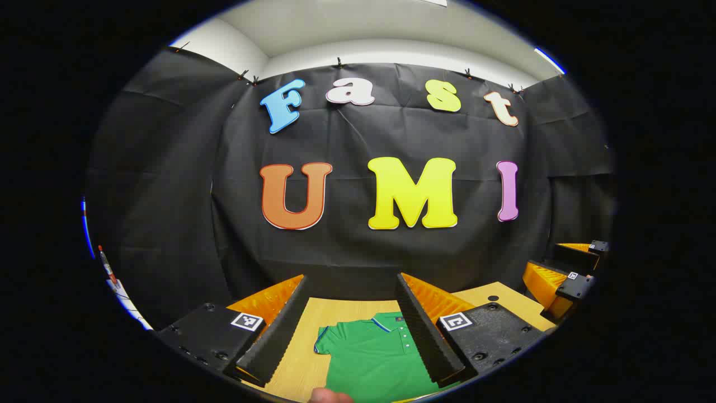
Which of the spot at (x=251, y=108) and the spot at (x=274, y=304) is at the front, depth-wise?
spot at (x=274, y=304)
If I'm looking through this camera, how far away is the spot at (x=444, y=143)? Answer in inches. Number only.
26
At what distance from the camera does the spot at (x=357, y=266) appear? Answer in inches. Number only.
25
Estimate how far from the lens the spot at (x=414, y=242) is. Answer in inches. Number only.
24
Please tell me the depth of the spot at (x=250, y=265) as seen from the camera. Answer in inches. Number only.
25
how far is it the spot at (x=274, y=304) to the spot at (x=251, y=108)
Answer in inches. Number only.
39
